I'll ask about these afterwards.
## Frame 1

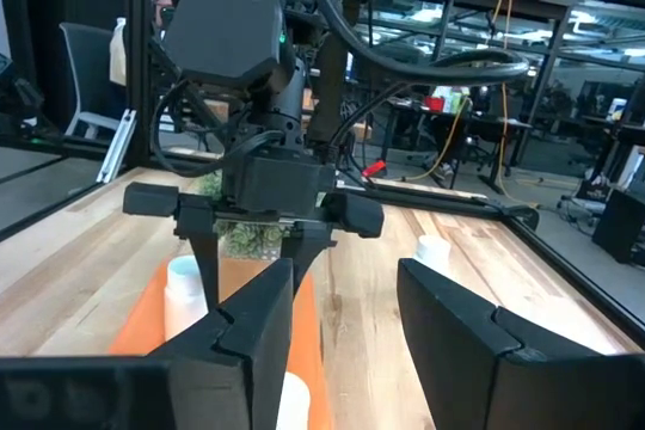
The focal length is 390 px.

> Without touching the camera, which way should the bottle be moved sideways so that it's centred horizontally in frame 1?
left
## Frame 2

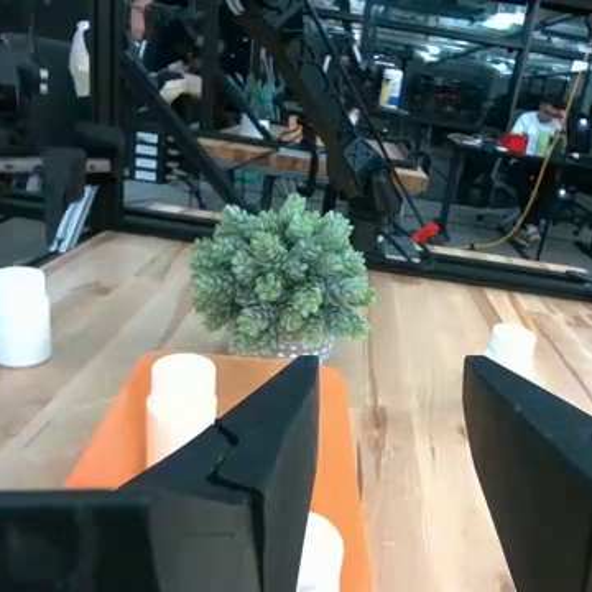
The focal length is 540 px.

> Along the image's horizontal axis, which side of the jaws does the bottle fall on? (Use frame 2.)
left
